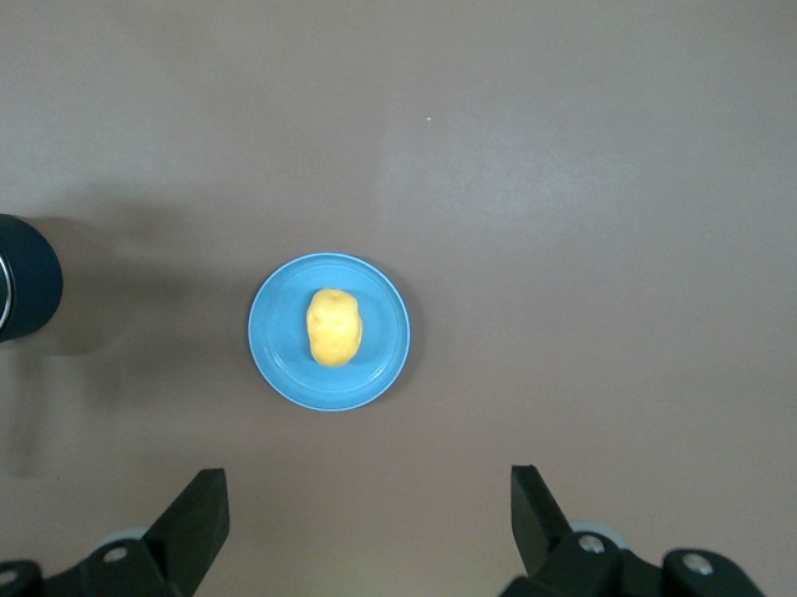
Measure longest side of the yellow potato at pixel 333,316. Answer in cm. Roughly 9.0 centimetres.
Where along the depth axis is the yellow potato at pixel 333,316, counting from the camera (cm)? The depth is 55.1 centimetres.
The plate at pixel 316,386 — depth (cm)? Depth: 61.2 centimetres.
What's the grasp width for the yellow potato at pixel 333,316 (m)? 0.061 metres wide.
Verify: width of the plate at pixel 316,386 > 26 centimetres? No.
